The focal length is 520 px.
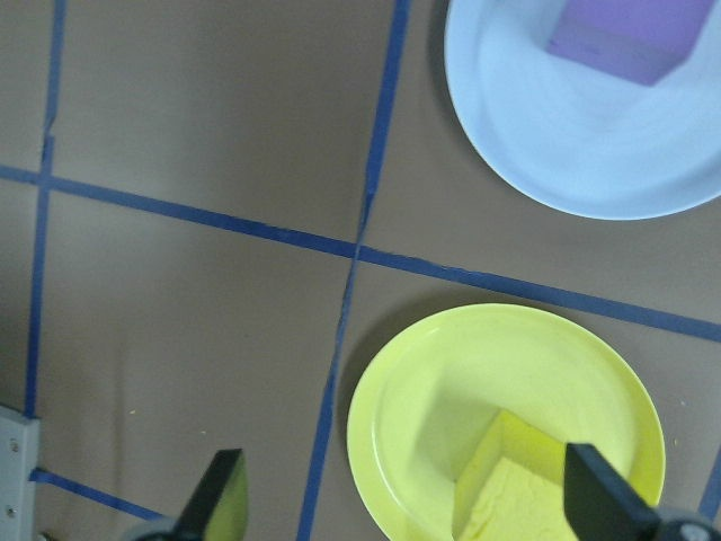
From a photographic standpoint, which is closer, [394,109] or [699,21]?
[699,21]

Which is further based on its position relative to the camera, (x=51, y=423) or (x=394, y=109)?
(x=51, y=423)

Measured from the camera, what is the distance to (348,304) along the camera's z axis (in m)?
0.343

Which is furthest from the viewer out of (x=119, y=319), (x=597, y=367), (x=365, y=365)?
(x=119, y=319)

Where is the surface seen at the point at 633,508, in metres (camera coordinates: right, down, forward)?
(0.058, 0.051, 0.112)

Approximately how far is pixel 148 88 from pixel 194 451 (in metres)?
0.262

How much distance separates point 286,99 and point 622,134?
0.660 feet

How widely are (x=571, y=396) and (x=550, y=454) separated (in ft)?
0.122

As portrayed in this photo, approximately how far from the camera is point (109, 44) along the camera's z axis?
1.177 feet

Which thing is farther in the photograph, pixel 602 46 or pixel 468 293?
pixel 468 293

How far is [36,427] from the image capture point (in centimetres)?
41.6

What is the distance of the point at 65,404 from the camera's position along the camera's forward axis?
411 mm

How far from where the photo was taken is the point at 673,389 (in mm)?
302

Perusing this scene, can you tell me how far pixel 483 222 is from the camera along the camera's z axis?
315 millimetres

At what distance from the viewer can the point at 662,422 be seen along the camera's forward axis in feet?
1.007

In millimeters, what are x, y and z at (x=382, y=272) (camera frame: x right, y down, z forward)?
(11, 2, 335)

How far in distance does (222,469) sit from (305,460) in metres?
0.249

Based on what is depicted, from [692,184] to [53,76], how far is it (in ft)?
1.384

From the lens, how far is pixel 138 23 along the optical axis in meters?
0.351

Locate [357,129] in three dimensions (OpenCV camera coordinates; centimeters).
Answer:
(-0.5, -8.8, 32.6)

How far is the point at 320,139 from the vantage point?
33.3 cm

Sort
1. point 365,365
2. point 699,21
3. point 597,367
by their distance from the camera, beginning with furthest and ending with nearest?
point 365,365, point 597,367, point 699,21

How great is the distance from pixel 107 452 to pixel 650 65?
450 mm
